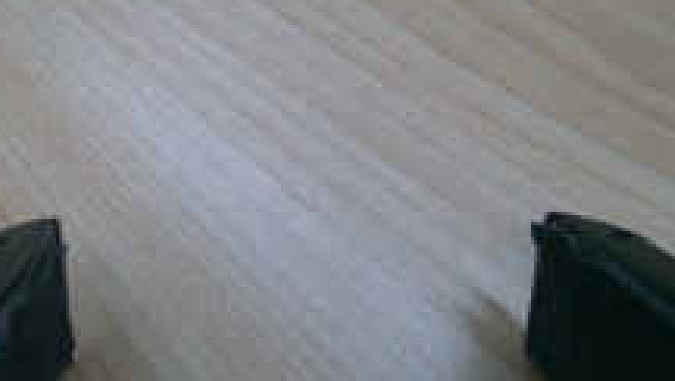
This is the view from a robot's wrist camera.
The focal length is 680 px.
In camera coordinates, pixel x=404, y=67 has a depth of 14.2 cm.
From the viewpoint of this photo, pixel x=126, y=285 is 11.6 cm away.
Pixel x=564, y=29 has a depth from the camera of 15.2 cm.
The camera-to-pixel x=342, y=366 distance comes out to 11.5 cm.
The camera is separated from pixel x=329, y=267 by 12.3 cm.
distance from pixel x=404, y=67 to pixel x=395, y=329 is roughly 5.4 cm
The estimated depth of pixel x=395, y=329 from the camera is 11.9 cm.
